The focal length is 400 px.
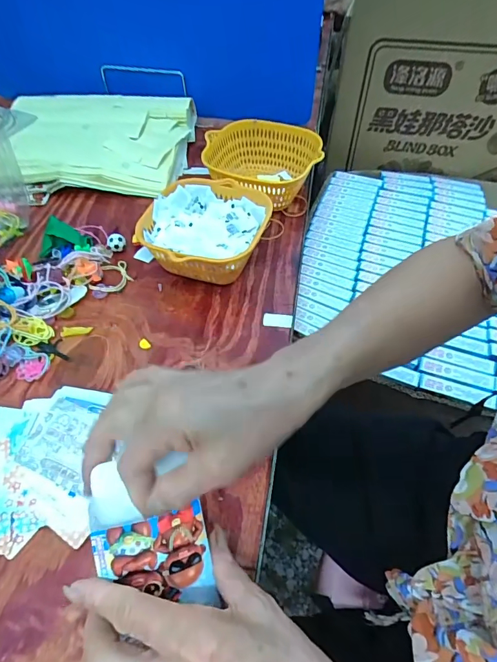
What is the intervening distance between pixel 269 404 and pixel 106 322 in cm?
27.7

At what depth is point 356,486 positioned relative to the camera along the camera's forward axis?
0.47 m

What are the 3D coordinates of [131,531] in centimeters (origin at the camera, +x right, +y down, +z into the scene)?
(-6.7, 11.5, 23.1)

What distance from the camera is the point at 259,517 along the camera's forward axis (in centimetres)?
32.1

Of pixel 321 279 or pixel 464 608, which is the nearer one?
pixel 464 608

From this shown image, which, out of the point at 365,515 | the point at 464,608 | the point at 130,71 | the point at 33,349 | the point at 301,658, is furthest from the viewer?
the point at 130,71

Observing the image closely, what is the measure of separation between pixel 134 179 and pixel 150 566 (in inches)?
19.72

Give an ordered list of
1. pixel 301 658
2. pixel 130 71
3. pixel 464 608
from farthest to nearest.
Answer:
1. pixel 130 71
2. pixel 464 608
3. pixel 301 658

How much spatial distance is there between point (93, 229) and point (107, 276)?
0.07 m

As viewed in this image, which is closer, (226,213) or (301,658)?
(301,658)

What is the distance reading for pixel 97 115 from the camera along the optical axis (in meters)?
0.64

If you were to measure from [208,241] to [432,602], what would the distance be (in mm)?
394

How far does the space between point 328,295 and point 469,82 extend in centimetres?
45.6

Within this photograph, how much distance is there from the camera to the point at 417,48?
65.0 cm

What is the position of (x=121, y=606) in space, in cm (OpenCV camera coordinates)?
(-6.7, 14.5, 21.2)

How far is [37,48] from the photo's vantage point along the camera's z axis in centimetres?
68.4

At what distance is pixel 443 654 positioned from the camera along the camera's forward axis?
27.3cm

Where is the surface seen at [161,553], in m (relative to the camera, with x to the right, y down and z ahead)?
(-0.051, 0.130, 0.235)

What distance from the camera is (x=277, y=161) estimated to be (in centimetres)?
60.9

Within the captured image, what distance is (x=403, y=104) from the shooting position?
72.6 centimetres

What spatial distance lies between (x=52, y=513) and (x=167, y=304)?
0.760 ft

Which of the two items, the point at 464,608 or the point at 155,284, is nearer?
the point at 464,608

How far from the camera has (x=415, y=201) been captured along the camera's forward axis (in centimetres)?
73.3
